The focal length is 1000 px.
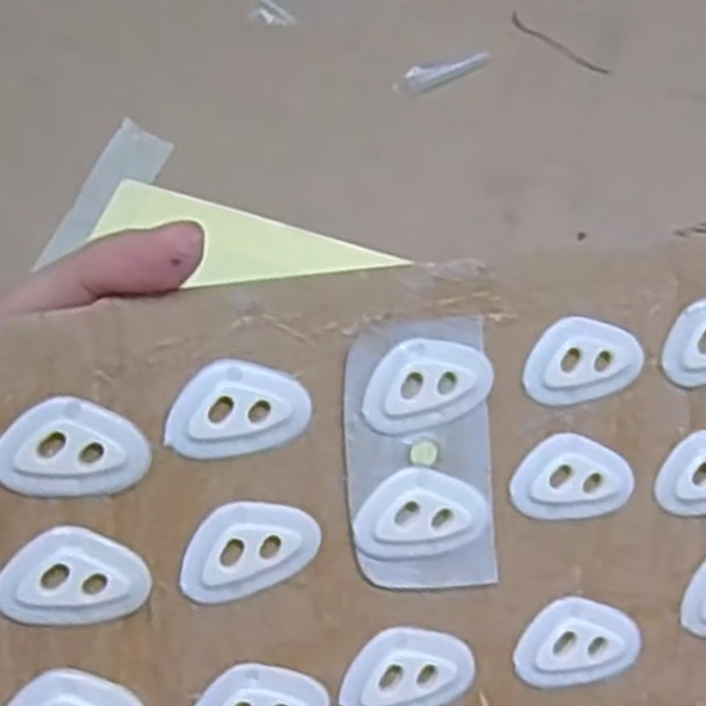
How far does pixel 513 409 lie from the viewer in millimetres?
201

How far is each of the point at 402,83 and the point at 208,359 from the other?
0.228 meters

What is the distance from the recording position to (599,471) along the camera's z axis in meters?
0.203

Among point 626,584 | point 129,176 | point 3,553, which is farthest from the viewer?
point 129,176

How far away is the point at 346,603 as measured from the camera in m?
0.195

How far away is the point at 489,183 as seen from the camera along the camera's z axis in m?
0.364

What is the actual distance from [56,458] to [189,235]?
0.154ft

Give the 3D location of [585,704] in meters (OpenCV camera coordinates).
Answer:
(0.048, 0.072, 0.206)

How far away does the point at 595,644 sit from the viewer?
0.204m

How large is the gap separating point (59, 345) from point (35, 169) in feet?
0.677

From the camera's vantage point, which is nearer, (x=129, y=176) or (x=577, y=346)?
(x=577, y=346)

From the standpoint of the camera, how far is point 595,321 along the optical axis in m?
0.203

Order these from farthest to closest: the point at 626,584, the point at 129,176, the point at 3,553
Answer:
1. the point at 129,176
2. the point at 626,584
3. the point at 3,553

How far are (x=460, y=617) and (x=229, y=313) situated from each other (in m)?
0.075

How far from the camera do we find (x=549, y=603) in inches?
8.02

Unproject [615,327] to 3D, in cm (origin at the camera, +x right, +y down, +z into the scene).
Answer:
(5.4, -0.5, 20.4)

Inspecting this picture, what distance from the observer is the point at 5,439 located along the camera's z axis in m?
0.183

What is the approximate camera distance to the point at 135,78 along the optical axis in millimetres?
394

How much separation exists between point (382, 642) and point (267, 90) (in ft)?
0.832

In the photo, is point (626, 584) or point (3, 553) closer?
point (3, 553)

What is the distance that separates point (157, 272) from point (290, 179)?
0.193m

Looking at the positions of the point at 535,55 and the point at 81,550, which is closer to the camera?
the point at 81,550

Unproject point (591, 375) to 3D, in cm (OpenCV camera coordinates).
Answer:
(4.9, 0.5, 20.2)
